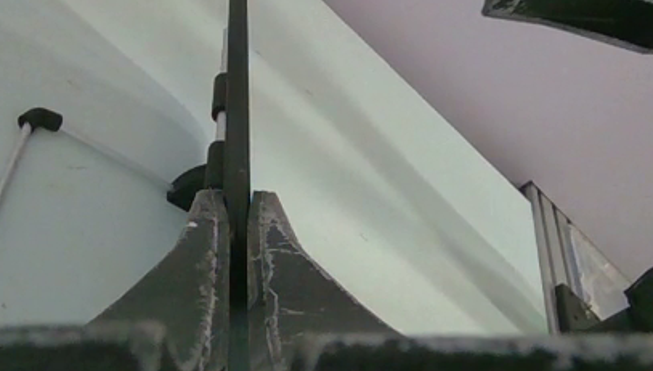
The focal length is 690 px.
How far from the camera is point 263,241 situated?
0.362 ft

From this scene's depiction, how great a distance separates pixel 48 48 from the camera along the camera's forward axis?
1.380 feet

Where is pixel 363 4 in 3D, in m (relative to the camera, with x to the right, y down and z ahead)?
(0.046, -0.233, 0.879)

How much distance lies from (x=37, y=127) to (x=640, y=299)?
54.9 centimetres

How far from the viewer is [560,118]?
3.020 ft

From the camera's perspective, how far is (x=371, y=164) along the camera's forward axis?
0.661 metres

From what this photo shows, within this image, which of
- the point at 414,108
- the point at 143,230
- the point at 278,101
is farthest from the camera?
the point at 414,108

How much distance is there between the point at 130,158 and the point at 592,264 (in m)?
0.705

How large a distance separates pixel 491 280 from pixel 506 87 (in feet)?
1.032

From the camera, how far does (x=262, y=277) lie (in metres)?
0.097

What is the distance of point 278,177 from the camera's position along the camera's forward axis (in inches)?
20.74

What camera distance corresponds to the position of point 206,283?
3.65 inches

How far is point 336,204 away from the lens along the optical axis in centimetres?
56.4

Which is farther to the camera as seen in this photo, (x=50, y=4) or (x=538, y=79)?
(x=538, y=79)

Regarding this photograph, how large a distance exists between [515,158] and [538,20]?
2.179ft

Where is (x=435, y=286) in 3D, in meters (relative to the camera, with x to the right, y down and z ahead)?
(0.089, 0.083, 0.604)

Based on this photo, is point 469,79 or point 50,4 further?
point 469,79

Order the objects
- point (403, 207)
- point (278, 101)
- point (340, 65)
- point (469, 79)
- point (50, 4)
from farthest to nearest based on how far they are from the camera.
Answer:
1. point (469, 79)
2. point (340, 65)
3. point (403, 207)
4. point (278, 101)
5. point (50, 4)

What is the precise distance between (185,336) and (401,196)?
0.596 metres

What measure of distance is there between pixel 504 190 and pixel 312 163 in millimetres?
393

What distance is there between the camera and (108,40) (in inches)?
18.57

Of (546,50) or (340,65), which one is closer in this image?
(340,65)

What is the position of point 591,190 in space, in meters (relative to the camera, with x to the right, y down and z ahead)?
(0.348, 0.003, 0.963)
